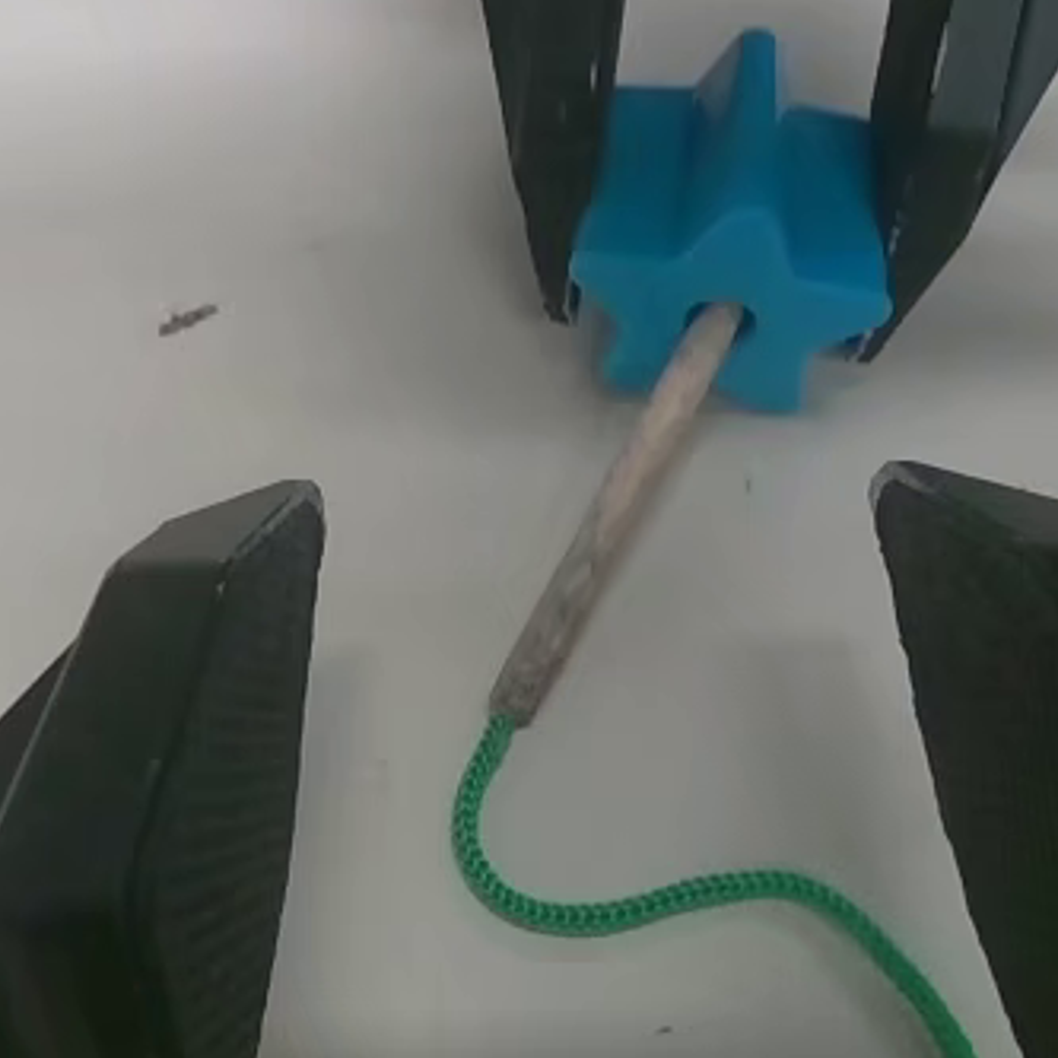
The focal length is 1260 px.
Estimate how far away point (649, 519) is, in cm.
12.6
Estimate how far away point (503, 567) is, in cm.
12.4
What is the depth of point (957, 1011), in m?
0.097
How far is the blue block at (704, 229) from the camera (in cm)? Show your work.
True size ≈ 3.0 cm
Endpoints: (573, 248), (875, 206)
Size in pixels = √((875 - 573)² + (248 - 206)²) = 305 px
Distance from the camera = focal length · true size / size in pixels = 1260 · 3.0 / 305 = 12.4 cm
